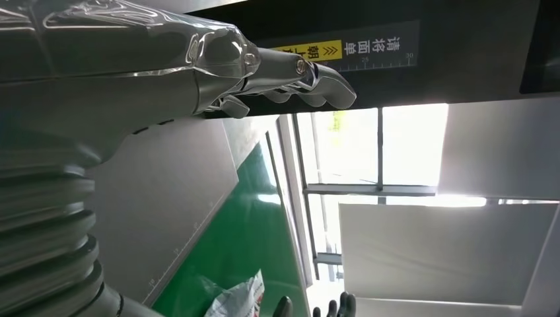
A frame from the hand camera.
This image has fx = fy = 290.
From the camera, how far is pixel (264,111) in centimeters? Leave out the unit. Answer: 45.6
